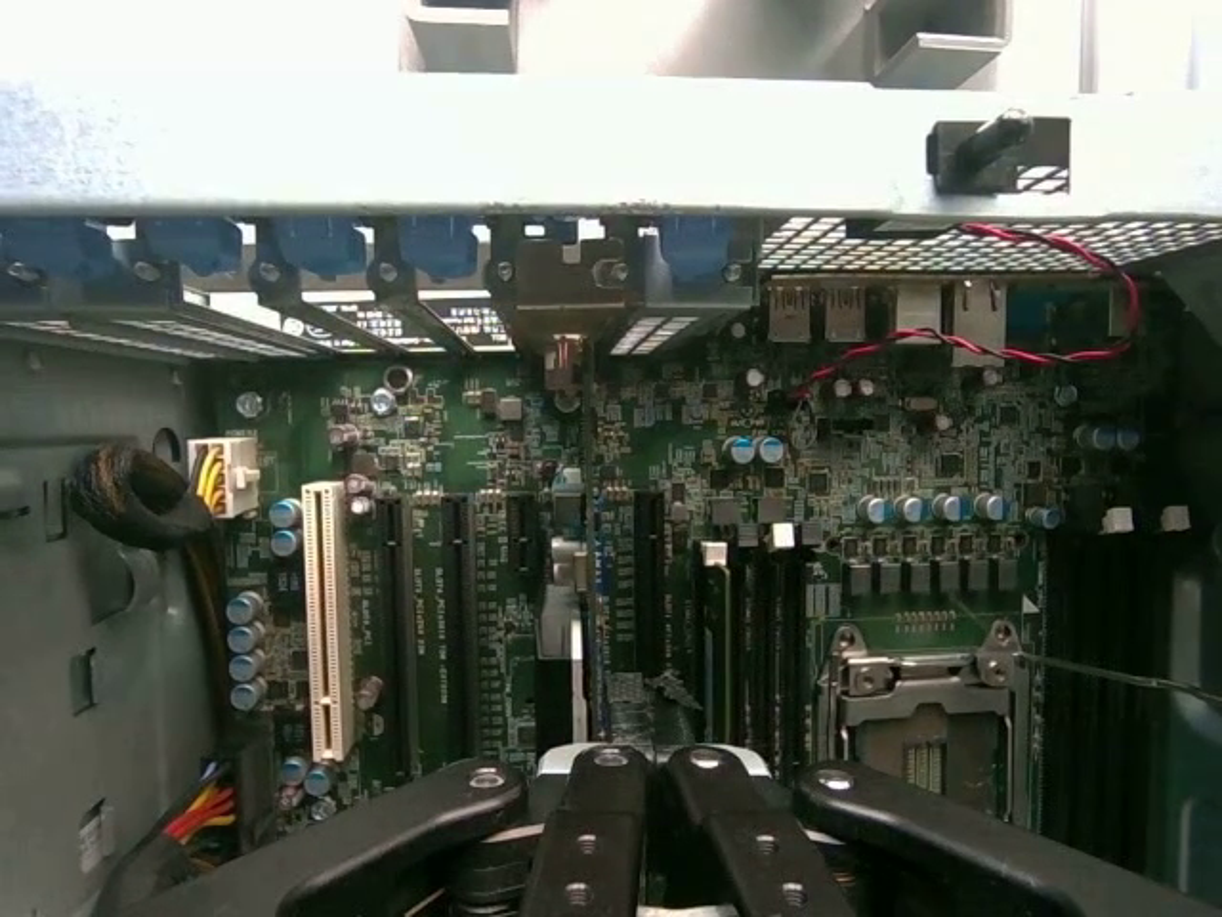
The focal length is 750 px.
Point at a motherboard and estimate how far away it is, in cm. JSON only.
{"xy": [701, 543], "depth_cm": 23.9}
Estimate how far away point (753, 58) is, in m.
0.261
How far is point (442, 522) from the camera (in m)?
0.241
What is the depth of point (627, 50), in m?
0.257
